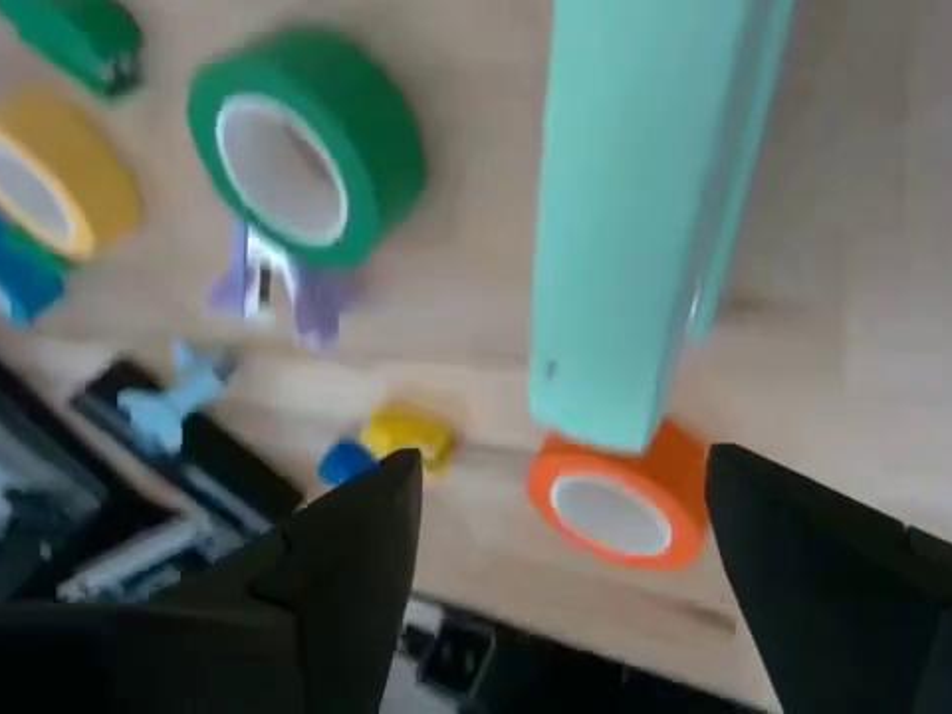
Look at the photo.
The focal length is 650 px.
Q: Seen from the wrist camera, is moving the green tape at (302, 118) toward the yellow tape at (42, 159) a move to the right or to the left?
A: left
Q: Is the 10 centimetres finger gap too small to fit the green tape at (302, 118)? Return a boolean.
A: false
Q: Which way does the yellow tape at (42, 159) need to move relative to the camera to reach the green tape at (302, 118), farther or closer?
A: closer
